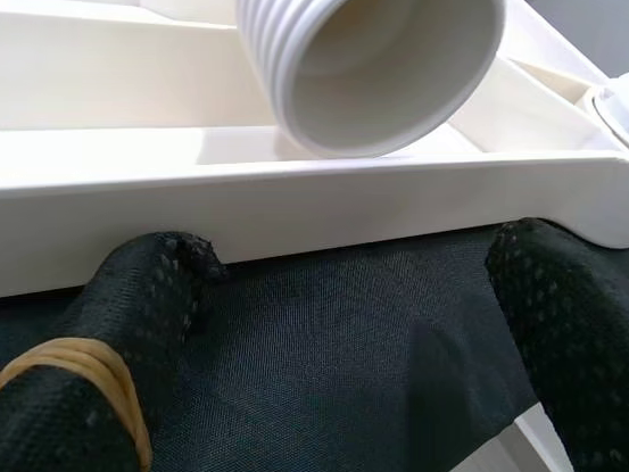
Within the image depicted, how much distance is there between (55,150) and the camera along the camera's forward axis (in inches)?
4.94

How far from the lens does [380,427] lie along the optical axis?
4.51 inches

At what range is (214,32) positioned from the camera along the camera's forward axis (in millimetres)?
126

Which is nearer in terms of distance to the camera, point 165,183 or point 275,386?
point 165,183

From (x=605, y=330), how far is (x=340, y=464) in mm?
65

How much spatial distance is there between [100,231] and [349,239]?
6.7 centimetres

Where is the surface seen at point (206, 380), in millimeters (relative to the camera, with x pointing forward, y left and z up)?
(108, 25, -33)

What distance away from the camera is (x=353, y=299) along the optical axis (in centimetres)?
13.5

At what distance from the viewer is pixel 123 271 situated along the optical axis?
73 millimetres

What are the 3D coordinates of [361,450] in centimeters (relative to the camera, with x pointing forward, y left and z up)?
(10.9, -1.1, -5.0)

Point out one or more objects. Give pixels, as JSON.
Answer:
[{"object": "yellowish rubber band", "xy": [102, 370]}]

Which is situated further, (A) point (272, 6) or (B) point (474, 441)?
(B) point (474, 441)

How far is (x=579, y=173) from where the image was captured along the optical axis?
0.498 feet

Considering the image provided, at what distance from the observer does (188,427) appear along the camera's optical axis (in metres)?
0.100

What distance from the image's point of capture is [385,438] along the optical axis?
11.4 centimetres

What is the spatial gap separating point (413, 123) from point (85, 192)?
0.087 meters
